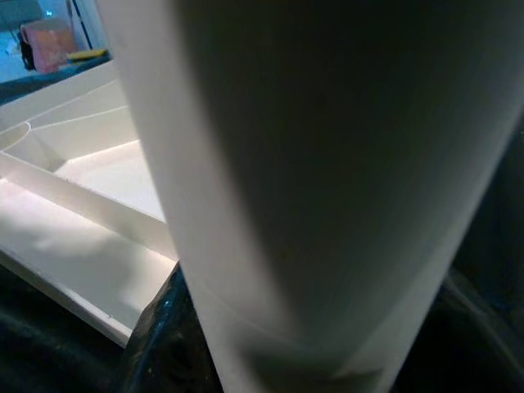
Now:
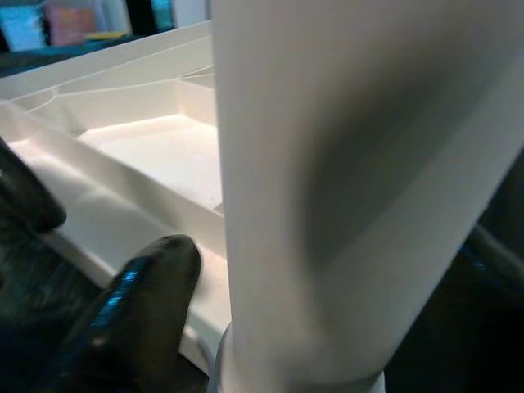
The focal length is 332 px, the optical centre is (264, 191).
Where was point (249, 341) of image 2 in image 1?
out of view
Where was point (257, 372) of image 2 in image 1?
out of view
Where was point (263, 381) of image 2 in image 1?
out of view
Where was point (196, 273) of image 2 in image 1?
on the gripper
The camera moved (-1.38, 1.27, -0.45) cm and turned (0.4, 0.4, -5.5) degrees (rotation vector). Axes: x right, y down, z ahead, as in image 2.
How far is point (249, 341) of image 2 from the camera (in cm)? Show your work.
Same point in image 1: out of view, so can't triangulate
Estimated depth ≈ 6.6 cm
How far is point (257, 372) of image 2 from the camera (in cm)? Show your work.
Same point in image 1: out of view, so can't triangulate
Estimated depth ≈ 6.6 cm
